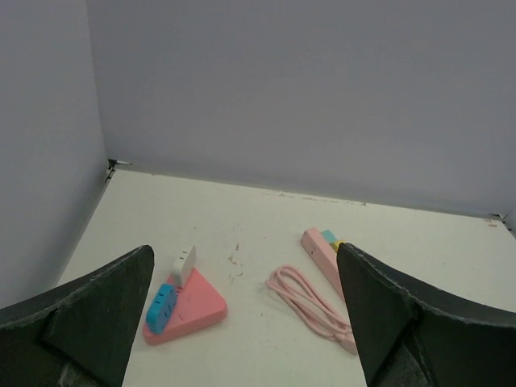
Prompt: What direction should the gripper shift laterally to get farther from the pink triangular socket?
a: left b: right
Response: b

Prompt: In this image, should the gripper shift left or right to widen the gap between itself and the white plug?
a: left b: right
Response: b

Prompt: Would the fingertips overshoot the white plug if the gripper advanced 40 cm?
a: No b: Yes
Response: b

